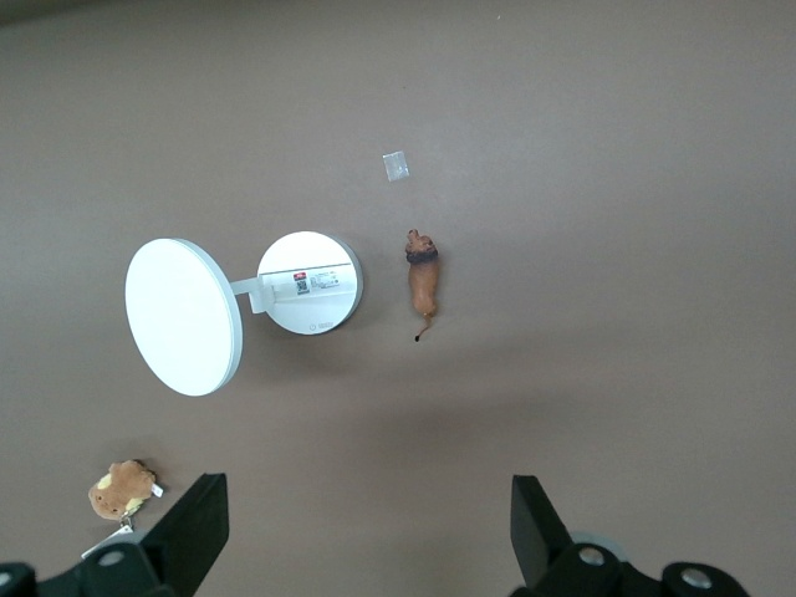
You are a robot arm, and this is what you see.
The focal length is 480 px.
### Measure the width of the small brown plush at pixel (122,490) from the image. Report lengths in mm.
79 mm

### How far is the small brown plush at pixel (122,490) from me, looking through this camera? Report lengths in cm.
60.8 cm

